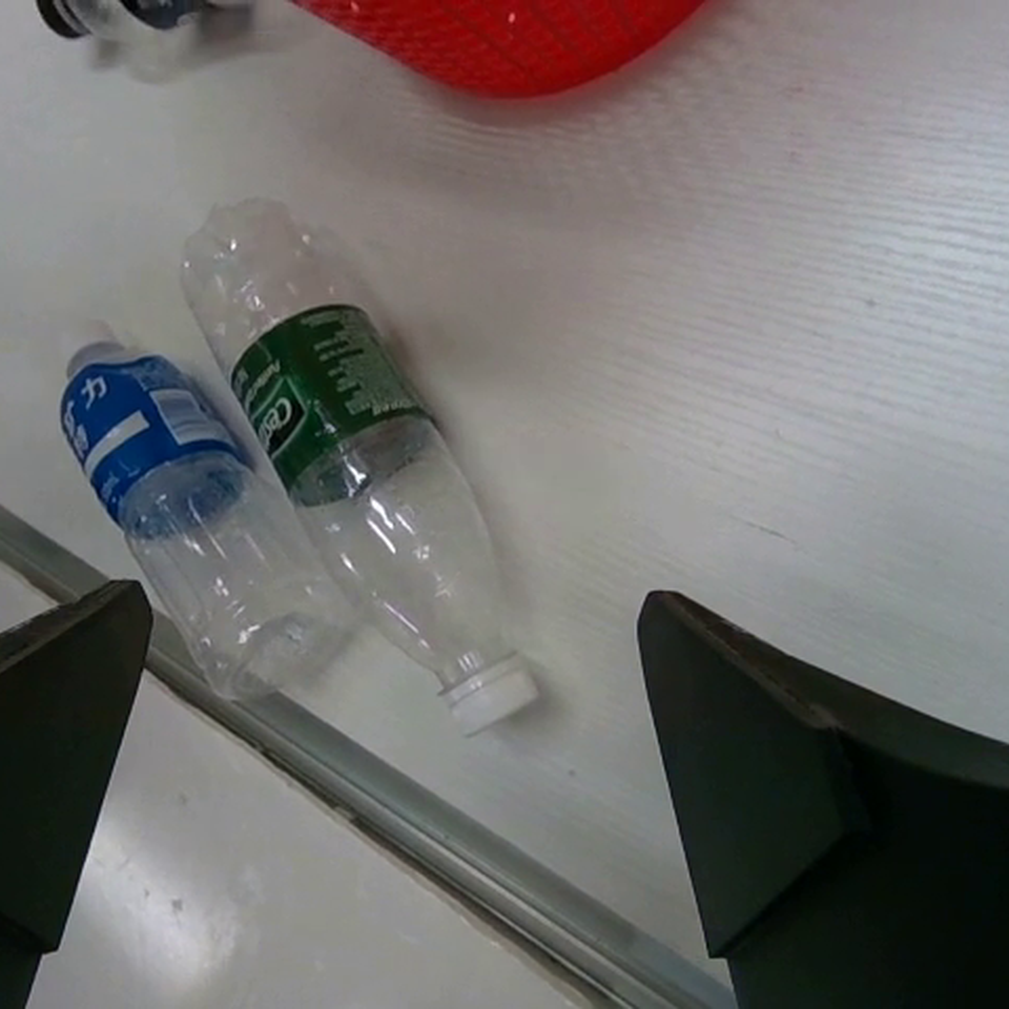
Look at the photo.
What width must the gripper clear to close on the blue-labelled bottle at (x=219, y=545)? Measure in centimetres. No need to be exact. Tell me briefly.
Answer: Width-wise, the blue-labelled bottle at (x=219, y=545) comes in at 6 centimetres.
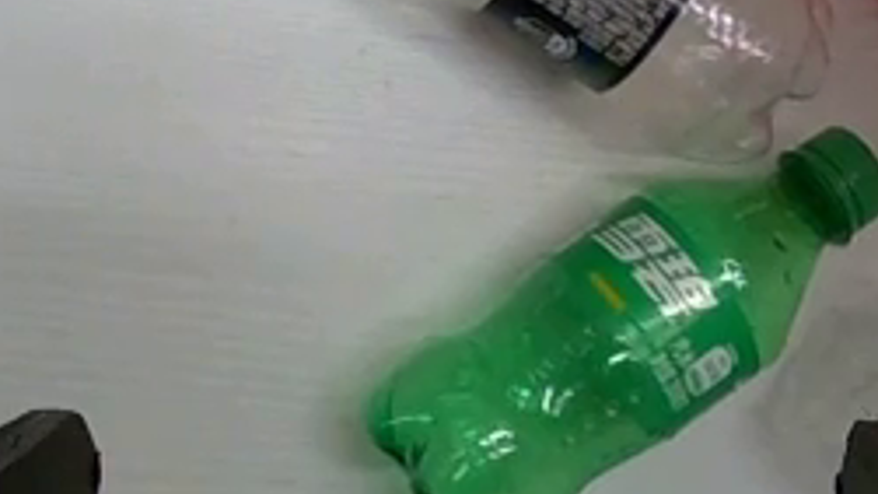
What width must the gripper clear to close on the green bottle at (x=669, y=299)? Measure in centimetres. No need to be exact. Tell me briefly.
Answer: Width-wise, the green bottle at (x=669, y=299) comes in at 6 centimetres.
